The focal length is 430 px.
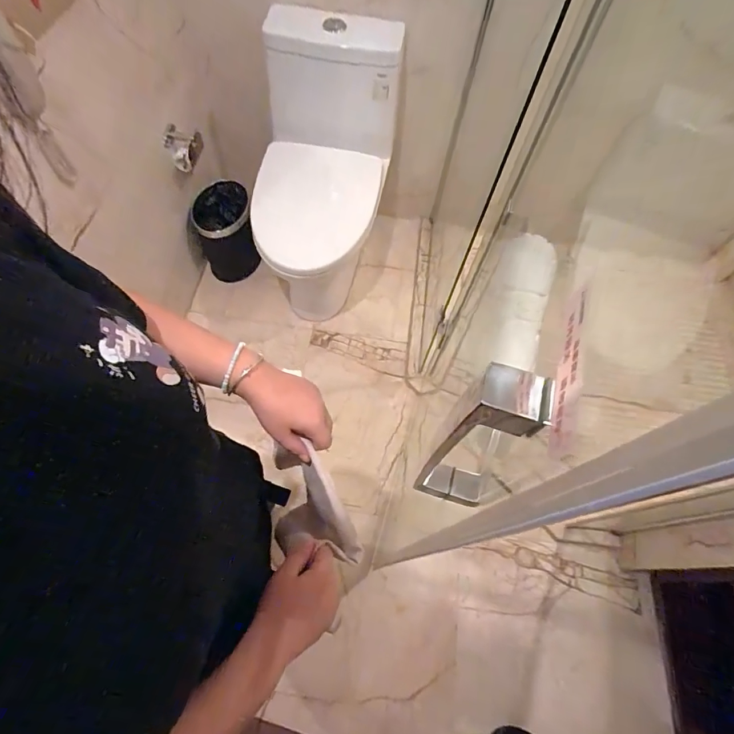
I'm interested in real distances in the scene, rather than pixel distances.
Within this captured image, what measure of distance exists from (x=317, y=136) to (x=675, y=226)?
1.48 m

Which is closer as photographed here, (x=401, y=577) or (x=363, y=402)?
(x=401, y=577)

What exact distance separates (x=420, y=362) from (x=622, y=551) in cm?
88.9

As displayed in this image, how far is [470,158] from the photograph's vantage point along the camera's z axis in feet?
5.65

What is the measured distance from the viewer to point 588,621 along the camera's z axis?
1254 millimetres

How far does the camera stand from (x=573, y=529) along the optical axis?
4.443 feet

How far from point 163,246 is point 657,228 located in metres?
1.99

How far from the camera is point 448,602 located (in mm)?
1247

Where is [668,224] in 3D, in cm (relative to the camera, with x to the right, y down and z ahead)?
(118.4, -56.0, 167.4)

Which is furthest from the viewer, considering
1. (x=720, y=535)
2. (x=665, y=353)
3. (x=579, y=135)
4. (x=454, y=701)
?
(x=665, y=353)

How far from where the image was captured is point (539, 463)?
1.43 meters

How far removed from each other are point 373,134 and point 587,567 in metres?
1.69

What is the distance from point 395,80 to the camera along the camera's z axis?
1.33m

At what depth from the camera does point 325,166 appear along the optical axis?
1.57 meters

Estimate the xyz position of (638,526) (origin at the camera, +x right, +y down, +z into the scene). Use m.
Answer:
(0.806, 0.474, 1.263)

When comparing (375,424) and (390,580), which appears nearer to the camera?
(390,580)

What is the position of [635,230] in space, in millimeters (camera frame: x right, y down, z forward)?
(1105, -560, 1752)

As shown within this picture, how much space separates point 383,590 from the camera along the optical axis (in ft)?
4.16

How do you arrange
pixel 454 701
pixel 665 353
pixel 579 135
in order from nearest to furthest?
1. pixel 454 701
2. pixel 579 135
3. pixel 665 353

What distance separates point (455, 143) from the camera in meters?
1.71

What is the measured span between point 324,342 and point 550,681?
128.4cm

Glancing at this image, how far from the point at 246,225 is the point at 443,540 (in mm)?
1354
